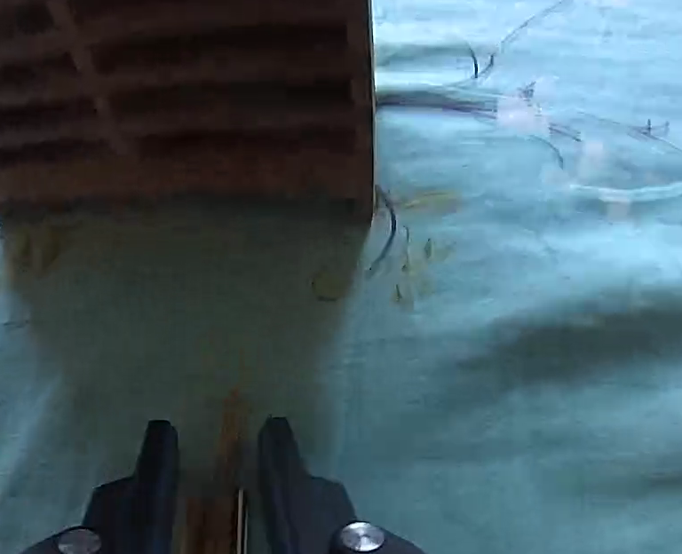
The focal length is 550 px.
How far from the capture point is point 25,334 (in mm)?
133

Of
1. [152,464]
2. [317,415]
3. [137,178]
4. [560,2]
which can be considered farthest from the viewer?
[560,2]

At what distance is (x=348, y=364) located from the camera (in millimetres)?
126

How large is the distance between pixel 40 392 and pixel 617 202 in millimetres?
174

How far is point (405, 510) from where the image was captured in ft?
0.348

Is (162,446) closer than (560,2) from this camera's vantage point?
Yes

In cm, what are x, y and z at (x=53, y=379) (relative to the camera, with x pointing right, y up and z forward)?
(-7.3, -2.7, 12.5)

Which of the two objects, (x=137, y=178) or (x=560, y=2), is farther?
(x=560, y=2)

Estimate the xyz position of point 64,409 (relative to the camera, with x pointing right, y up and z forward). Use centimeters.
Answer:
(-6.7, -3.3, 12.0)

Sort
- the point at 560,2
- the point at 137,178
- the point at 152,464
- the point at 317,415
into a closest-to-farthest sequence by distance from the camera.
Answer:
the point at 152,464 → the point at 317,415 → the point at 137,178 → the point at 560,2

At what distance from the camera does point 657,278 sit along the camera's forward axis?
0.446 ft

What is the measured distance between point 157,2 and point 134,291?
7.6 cm

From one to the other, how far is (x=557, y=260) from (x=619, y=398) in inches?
1.61

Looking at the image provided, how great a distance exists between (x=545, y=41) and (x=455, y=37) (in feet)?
0.132

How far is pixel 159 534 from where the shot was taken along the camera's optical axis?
0.078 meters

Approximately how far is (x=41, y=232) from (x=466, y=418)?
0.449 ft

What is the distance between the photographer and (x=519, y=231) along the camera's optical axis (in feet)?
0.485

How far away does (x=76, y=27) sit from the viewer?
0.343 ft

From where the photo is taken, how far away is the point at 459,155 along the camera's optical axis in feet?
0.545

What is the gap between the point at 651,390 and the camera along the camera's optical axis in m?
0.118

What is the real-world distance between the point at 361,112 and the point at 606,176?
0.087 meters

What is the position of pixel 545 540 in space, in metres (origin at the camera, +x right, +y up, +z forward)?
(0.046, -0.053, 0.100)

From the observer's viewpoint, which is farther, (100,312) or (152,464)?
(100,312)
